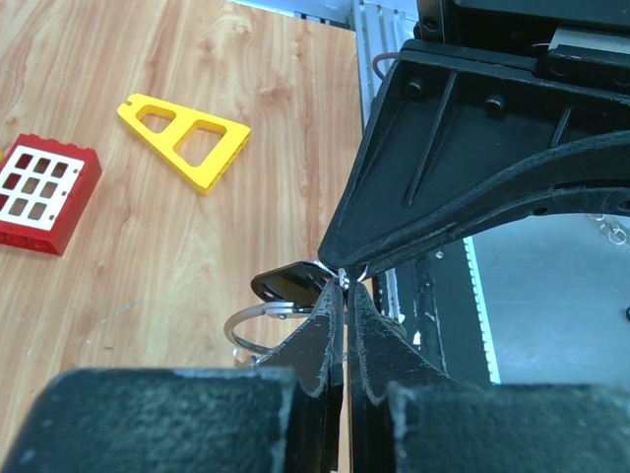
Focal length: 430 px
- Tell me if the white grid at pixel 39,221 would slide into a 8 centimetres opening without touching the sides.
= Yes
